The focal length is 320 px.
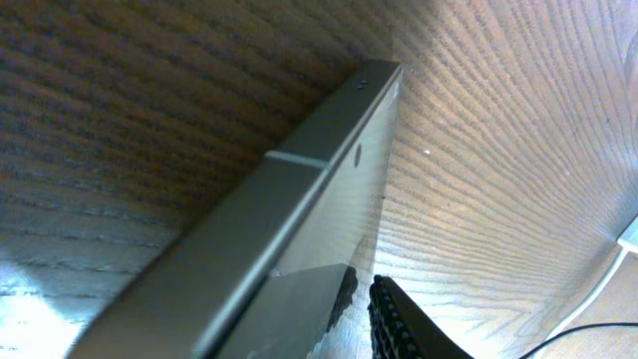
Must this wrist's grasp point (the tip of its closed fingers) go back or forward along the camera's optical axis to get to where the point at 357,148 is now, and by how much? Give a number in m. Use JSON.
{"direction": "back", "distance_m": 0.026}

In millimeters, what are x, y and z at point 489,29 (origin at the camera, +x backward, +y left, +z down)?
(-94, -49, -44)

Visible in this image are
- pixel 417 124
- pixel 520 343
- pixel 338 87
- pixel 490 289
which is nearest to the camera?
pixel 338 87

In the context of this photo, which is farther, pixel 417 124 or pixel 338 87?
pixel 417 124

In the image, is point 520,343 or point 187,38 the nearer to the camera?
point 187,38

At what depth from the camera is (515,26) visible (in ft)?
0.327

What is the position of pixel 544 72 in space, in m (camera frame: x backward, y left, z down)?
(-0.122, -0.085, -0.041)

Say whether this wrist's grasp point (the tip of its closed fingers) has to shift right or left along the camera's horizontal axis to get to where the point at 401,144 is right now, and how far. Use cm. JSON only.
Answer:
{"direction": "right", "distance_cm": 2.5}

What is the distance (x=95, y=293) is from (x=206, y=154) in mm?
39

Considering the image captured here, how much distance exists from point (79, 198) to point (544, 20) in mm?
140

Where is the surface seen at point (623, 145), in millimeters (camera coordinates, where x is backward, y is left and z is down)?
(-228, -215, -25)

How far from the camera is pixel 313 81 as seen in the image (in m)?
0.072

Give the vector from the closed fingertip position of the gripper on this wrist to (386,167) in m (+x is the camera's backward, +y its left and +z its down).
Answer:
(-0.002, -0.020, -0.038)

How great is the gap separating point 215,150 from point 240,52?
0.020 metres

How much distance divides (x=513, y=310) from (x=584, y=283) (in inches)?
10.69

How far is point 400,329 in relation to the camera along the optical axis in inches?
2.54

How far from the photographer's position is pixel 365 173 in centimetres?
8.1

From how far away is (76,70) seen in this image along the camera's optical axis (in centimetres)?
4.9

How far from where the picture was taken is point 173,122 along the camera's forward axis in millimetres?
61

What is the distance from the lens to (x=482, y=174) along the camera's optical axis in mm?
137

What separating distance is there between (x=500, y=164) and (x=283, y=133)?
0.110 m

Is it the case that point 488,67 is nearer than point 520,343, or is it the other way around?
point 488,67

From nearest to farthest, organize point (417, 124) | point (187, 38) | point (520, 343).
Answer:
1. point (187, 38)
2. point (417, 124)
3. point (520, 343)

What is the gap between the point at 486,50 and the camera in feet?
0.323

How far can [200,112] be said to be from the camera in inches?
2.46

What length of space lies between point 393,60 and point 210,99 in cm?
4.6

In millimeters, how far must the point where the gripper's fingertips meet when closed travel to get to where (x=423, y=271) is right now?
77
